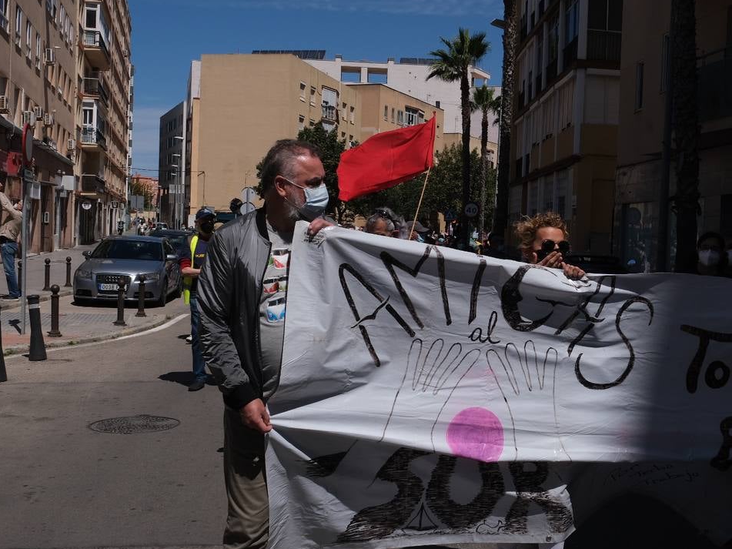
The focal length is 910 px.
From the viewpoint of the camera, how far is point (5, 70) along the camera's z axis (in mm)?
32868

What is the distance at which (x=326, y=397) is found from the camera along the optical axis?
3863mm

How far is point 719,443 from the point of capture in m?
4.15

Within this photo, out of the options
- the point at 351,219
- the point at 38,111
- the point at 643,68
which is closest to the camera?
the point at 643,68

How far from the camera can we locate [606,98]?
32.4 meters

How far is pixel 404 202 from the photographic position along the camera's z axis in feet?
256

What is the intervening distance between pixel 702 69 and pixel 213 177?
62.7 m

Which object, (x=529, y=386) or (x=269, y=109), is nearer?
(x=529, y=386)

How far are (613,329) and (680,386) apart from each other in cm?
41

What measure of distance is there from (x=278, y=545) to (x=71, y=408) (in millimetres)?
5900

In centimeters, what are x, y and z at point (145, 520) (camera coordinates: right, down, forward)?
(-131, 146, 555)

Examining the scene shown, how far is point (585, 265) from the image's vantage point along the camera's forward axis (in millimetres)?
12081

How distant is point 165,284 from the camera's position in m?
20.5

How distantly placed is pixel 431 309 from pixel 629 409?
3.38ft

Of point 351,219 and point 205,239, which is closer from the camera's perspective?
point 205,239

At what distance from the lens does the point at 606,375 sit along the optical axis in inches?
165

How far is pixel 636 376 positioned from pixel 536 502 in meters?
0.78

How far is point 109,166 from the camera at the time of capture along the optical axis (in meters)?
76.4

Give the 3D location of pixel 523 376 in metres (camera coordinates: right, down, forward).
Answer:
(0.72, 0.46, 4.11)

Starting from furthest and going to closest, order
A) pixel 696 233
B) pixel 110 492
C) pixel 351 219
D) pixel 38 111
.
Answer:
1. pixel 351 219
2. pixel 38 111
3. pixel 696 233
4. pixel 110 492

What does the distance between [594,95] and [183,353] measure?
23330 millimetres

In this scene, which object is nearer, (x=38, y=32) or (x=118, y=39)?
(x=38, y=32)

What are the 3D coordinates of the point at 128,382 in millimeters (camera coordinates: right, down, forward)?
(-2724, 1237, 10710)
